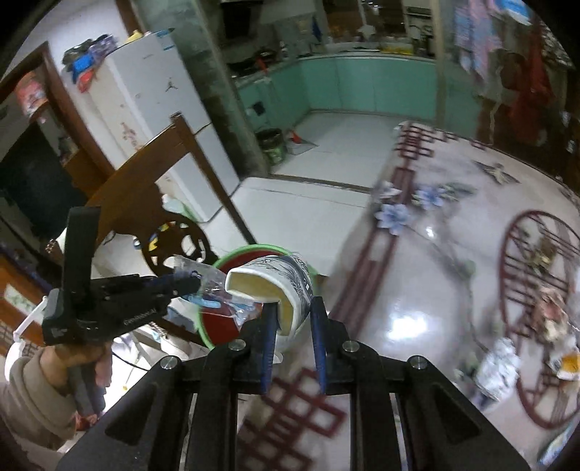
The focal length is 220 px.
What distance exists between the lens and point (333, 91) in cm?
210.0

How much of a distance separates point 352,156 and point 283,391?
1778 mm

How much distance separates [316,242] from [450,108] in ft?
3.424

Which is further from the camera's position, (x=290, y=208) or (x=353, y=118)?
(x=353, y=118)

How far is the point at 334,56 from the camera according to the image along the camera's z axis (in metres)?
1.719

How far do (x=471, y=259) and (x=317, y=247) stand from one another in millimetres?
1001

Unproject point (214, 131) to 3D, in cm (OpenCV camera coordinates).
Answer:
(-55.6, -83.1, 142.5)

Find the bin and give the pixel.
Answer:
(254,252)

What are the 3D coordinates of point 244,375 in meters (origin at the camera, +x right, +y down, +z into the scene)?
(-0.016, 0.046, 0.067)

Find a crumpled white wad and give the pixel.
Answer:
[497, 366]

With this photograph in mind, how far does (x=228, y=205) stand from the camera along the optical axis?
54.7cm

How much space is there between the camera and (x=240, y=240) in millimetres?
1428

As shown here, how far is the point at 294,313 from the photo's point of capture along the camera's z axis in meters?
0.115

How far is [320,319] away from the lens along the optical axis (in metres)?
0.101

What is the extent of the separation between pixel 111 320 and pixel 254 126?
6.527 feet

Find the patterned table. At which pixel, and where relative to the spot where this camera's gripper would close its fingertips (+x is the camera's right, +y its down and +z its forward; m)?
(434, 274), offset (0.193, 0.004, 0.127)

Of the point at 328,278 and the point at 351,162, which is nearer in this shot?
the point at 328,278

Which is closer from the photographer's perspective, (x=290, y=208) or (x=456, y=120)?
(x=456, y=120)

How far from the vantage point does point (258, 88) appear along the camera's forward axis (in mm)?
1614

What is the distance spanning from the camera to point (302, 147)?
188.9 centimetres
